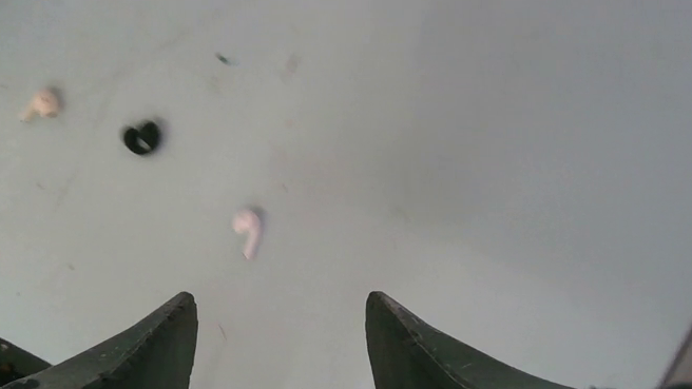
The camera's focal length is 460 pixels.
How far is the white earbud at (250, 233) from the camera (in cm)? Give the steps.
Real span ≈ 2.8 cm
Edge pixels: (241, 210), (256, 248)
Span in the image = √((256 - 241)² + (248 - 210)²) = 41 px
Distance from the camera = focal length × real span / span in the image = 460 × 2.8 / 41 = 31.4 cm
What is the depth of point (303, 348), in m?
0.317
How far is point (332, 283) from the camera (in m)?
0.314
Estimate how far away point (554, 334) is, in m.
0.305
